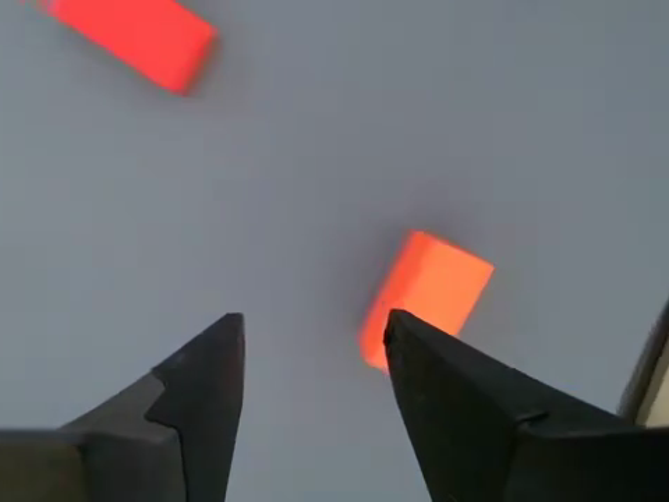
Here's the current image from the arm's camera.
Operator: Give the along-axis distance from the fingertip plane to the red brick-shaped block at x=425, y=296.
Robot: 85 mm
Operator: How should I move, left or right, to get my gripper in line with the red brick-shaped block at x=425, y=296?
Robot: Right
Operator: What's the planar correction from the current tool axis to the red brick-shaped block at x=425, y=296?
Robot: Right by 56 mm and down by 30 mm
